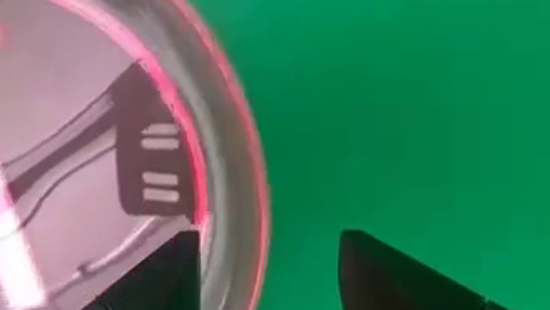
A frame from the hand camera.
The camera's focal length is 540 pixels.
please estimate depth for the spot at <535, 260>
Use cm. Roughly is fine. Around 15 cm
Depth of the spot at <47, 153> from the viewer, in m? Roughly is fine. Around 0.15 m
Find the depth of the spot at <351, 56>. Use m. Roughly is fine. Around 0.14 m
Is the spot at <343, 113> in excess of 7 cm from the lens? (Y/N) Y
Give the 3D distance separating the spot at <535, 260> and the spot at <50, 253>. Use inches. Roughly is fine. Around 5 in
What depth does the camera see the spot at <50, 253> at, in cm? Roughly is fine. Around 15 cm
